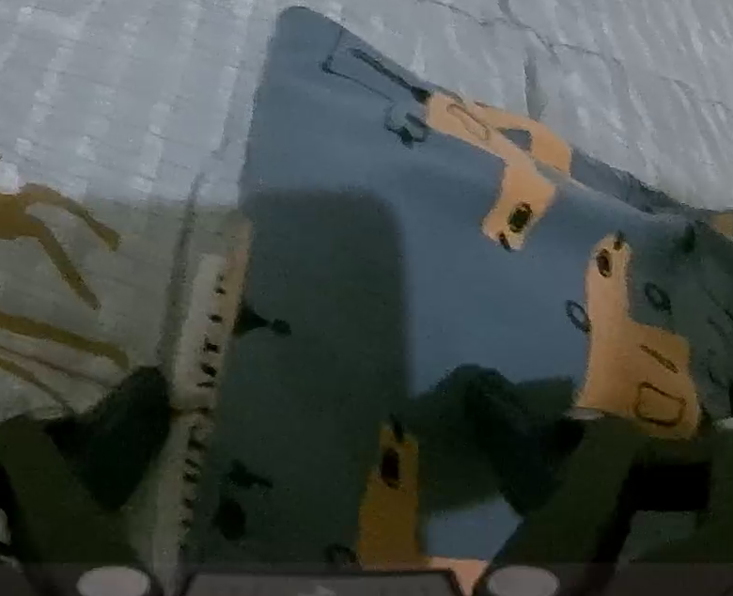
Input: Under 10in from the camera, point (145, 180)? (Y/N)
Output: Y
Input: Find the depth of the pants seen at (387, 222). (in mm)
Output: Depth: 168mm.
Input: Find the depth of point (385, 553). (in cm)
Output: Roughly 13.5cm.
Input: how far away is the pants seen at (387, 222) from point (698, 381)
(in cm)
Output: Just about 10.1cm.
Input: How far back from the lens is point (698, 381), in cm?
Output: About 18.4cm from the camera.
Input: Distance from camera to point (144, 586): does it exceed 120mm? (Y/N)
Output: N
